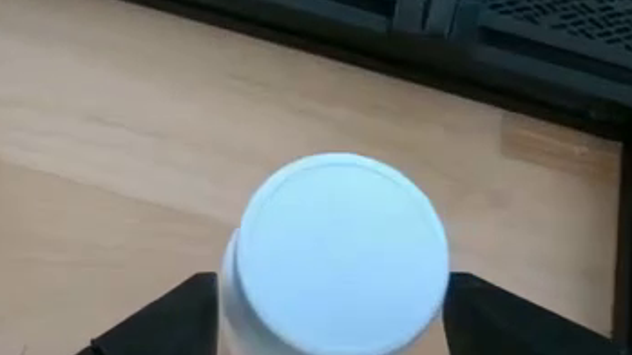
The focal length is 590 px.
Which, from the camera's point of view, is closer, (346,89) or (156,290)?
(156,290)

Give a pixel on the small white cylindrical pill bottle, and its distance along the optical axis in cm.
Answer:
[344,258], 9.5 cm

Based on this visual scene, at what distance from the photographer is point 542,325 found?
0.08 meters

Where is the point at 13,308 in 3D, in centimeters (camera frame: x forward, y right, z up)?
(15.1, -8.1, -3.5)

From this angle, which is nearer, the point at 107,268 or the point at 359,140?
the point at 107,268

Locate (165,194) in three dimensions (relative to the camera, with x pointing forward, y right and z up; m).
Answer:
(0.169, -0.044, -0.005)

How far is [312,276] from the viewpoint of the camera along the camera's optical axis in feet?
0.30

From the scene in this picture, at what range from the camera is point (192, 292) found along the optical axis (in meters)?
0.09

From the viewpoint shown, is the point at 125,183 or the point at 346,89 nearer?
the point at 125,183

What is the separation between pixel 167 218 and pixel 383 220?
8.7 cm

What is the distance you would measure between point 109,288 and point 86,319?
10mm

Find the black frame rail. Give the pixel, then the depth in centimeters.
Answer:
(417, 57), 18.3 centimeters

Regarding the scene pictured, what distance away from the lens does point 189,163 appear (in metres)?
0.17

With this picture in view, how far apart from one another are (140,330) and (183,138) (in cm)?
10.5

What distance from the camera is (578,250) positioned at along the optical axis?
0.602 feet

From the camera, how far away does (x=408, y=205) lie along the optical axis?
0.10 metres

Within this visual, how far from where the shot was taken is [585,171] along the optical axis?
0.637ft

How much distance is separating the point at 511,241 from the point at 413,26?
0.07 m

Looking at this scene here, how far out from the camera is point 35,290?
0.15 m
